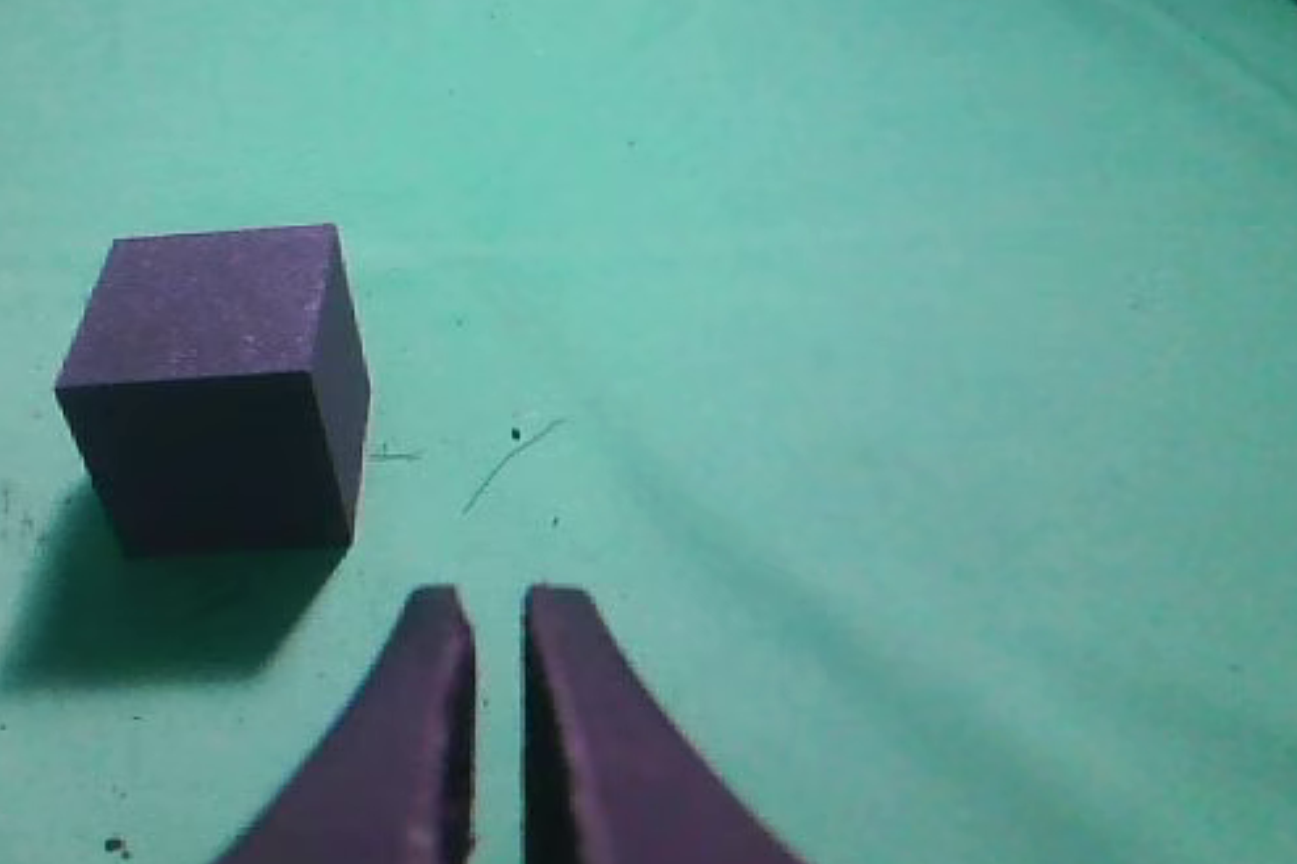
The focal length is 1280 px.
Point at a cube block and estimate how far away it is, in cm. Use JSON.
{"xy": [216, 389], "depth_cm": 27.7}
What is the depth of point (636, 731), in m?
0.089
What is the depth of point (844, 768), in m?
0.252
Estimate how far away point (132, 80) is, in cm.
51.3
